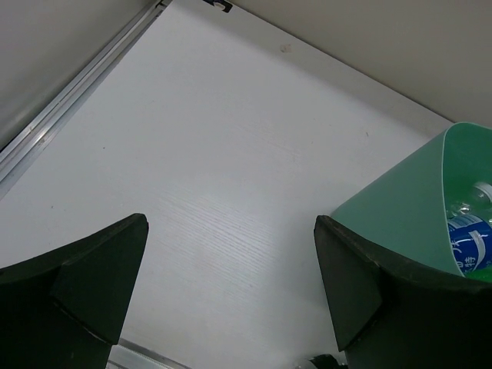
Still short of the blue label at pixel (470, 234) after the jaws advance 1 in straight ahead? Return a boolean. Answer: True
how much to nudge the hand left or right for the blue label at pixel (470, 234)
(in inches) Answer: Right by 10.2 in.
